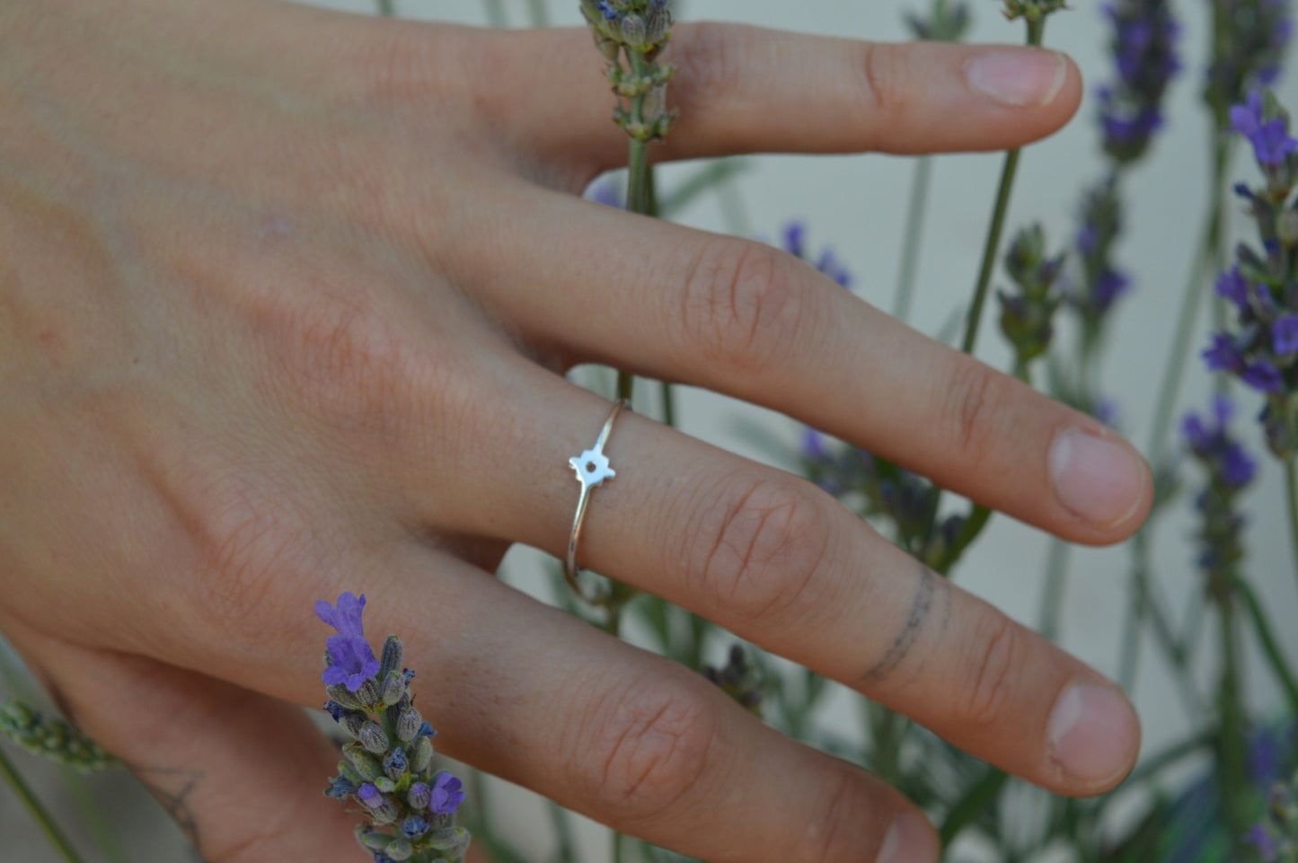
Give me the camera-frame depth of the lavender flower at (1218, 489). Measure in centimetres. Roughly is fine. roughly 21 centimetres
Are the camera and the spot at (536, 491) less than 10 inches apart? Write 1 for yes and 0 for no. 1
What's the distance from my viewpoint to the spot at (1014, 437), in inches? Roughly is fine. roughly 7 inches
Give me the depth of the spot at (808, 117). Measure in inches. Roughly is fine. roughly 7 inches
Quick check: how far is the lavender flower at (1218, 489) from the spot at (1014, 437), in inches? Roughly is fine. roughly 2 inches
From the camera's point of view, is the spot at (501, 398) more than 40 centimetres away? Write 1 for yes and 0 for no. 0
